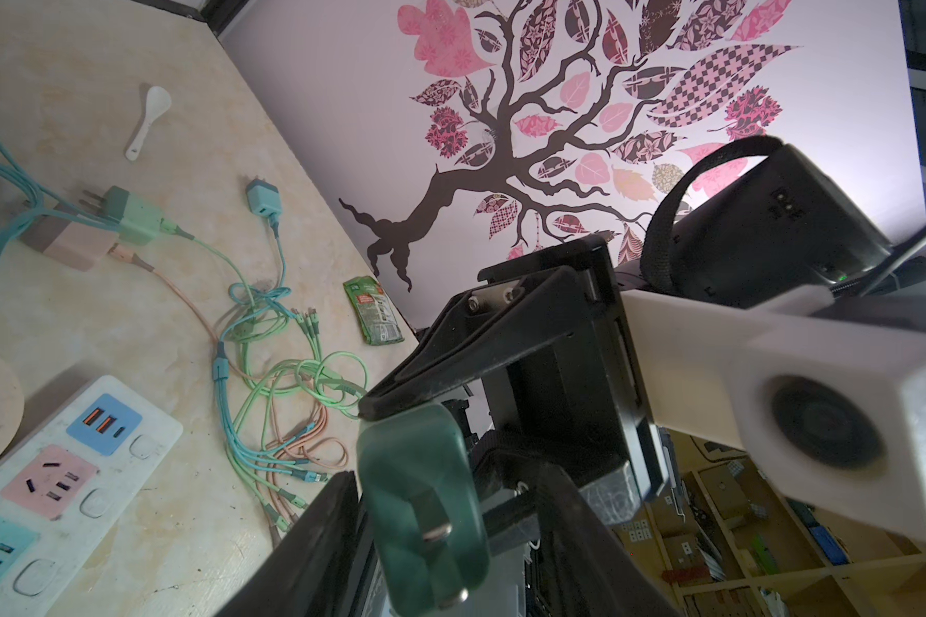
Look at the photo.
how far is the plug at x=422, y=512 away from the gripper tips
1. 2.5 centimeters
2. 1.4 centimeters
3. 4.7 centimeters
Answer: 2. 1.4 centimeters
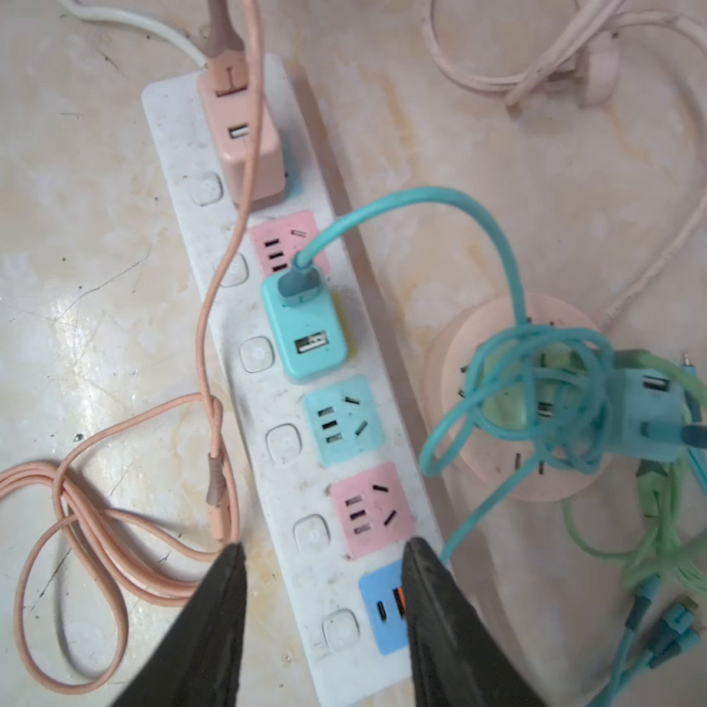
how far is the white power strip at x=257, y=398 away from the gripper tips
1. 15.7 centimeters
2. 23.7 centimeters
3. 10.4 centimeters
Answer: 3. 10.4 centimeters
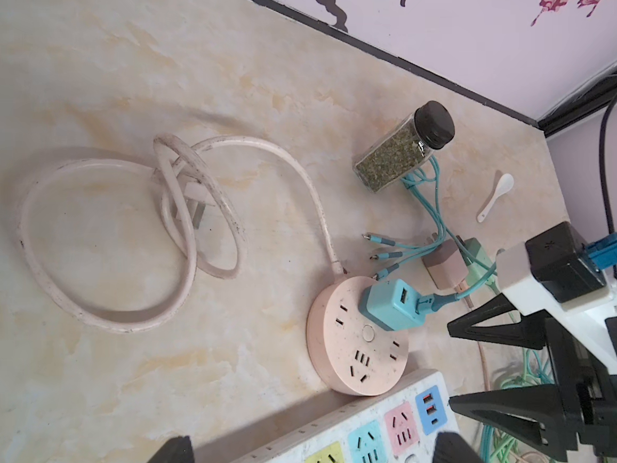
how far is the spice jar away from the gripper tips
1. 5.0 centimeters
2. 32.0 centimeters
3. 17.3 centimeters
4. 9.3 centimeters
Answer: 2. 32.0 centimeters
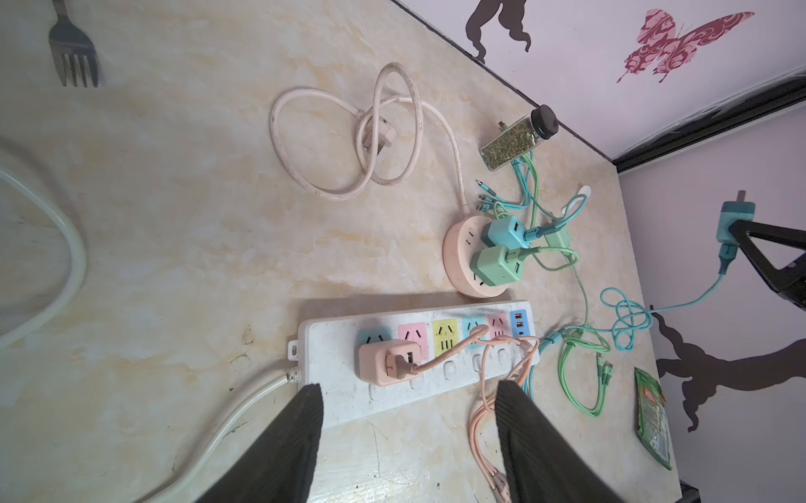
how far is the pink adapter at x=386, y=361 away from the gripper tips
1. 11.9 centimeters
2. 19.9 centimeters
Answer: 1. 11.9 centimeters
